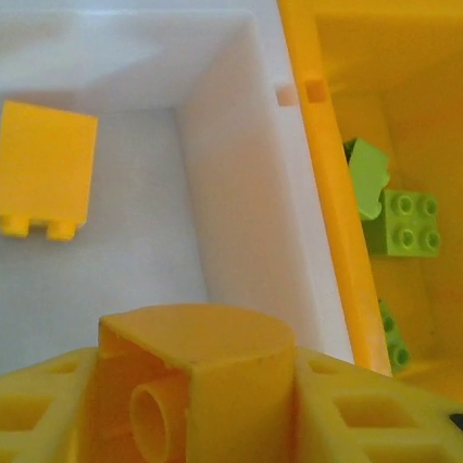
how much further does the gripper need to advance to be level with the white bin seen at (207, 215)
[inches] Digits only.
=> 3.6
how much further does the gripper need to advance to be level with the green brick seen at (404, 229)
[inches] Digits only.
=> 4.3
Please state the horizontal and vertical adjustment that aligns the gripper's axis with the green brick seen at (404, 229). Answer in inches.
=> right 4.0, then down 0.9
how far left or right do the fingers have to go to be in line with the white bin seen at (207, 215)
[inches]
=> right 0.3
